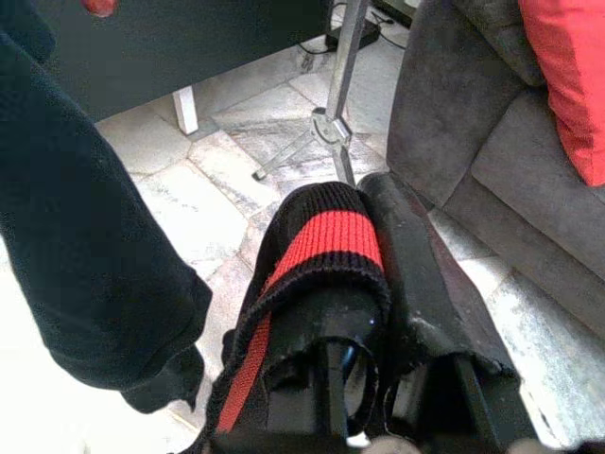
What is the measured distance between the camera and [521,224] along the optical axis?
689 millimetres

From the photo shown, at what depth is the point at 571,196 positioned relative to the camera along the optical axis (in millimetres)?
561

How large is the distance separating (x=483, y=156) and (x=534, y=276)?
273 millimetres

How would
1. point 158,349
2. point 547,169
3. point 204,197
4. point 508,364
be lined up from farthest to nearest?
point 204,197 > point 547,169 > point 158,349 > point 508,364

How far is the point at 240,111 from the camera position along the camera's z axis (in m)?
1.037

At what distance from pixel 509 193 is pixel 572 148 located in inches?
5.35

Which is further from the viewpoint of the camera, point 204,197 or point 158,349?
point 204,197

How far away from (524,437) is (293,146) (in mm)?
948

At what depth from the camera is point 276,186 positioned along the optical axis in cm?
91.3

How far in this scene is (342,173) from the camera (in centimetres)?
63.9

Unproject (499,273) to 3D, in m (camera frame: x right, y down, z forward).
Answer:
(0.429, 0.114, 0.832)

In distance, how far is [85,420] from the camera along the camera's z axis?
61.8 cm

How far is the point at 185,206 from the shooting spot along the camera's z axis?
863 mm

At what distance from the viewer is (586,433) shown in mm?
677

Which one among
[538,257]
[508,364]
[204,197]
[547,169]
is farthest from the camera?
[204,197]

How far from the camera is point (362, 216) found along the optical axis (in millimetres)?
67

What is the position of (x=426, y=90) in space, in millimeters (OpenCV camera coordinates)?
(221, -234, 681)

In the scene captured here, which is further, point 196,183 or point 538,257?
point 196,183

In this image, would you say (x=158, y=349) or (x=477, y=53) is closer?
(x=158, y=349)

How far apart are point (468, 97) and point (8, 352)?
2.949 ft

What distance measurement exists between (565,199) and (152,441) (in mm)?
742

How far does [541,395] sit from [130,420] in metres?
0.727

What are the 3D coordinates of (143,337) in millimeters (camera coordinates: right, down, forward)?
(-92, 67, 221)
